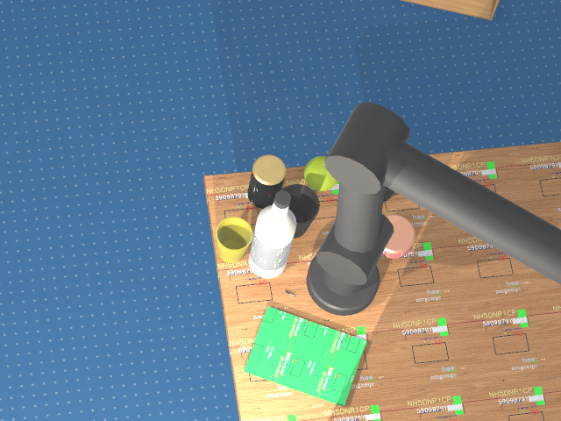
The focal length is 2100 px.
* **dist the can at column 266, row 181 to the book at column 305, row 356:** 0.35 m
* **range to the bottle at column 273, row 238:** 3.97 m
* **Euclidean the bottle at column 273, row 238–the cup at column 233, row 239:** 0.21 m
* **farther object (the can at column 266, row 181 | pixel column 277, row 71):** pixel column 277, row 71
